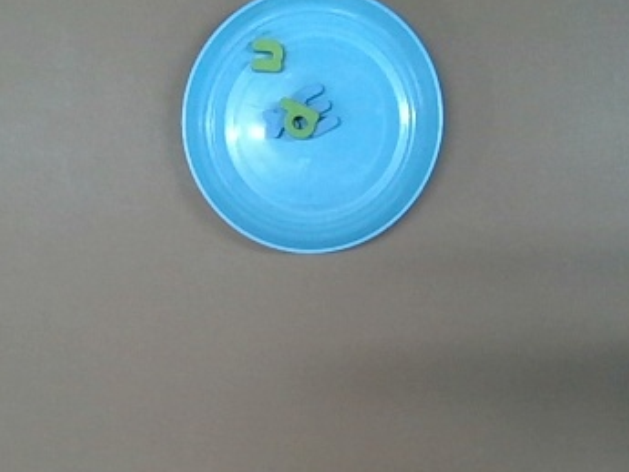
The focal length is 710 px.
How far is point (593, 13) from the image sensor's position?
1.907 ft

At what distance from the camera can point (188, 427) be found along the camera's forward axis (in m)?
0.592

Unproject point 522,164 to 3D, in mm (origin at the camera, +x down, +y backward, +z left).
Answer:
(-55, -587, -164)

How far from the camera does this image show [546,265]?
0.593 meters

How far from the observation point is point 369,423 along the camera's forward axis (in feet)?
1.959

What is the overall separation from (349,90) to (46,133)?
0.246 m

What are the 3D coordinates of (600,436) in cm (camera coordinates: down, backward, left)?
(17.1, -60.4, -24.3)

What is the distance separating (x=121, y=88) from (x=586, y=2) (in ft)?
1.200

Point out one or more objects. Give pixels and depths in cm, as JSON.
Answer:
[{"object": "blue plate", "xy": [312, 121], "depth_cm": 56.4}]

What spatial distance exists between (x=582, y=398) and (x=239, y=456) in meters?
0.295

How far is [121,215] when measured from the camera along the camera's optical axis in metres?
0.579

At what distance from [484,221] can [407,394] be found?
156mm

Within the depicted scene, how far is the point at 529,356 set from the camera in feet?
1.961

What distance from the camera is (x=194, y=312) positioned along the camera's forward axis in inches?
23.07

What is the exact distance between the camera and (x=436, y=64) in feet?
1.902
